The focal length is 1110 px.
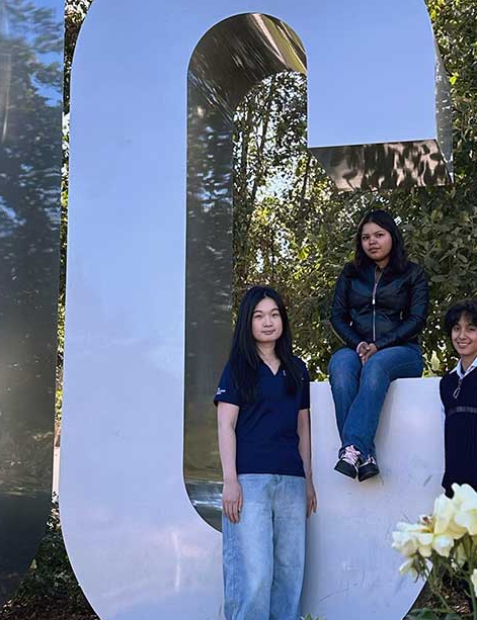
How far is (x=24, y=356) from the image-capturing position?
19.9 feet

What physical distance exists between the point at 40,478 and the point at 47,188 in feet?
5.38

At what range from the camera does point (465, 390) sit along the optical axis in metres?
4.68

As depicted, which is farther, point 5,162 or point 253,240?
point 253,240

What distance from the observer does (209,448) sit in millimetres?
5736

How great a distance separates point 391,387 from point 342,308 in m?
0.45

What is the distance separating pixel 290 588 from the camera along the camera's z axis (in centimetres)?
488

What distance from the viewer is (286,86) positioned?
481 inches

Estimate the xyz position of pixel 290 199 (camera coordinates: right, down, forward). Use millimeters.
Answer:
(587, -1254, 12544)

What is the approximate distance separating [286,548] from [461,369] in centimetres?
110

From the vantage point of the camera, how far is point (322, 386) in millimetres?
5143

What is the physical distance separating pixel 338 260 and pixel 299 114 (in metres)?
3.93

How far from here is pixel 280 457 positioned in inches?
192

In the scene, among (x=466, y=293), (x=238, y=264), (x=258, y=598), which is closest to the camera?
(x=258, y=598)

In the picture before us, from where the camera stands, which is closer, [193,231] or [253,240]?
[193,231]

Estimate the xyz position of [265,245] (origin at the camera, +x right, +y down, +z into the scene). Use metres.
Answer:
(0.31, -0.74, 12.59)

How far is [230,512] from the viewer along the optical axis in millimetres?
4823

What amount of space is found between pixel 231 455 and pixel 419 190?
3787 mm

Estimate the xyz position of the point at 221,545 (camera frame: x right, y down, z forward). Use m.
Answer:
(-0.08, 1.10, 5.16)

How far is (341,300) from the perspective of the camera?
5189 millimetres

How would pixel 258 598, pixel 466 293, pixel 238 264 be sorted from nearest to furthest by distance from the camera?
pixel 258 598 < pixel 466 293 < pixel 238 264

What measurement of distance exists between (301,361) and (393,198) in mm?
3500

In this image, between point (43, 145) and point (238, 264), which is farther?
point (238, 264)
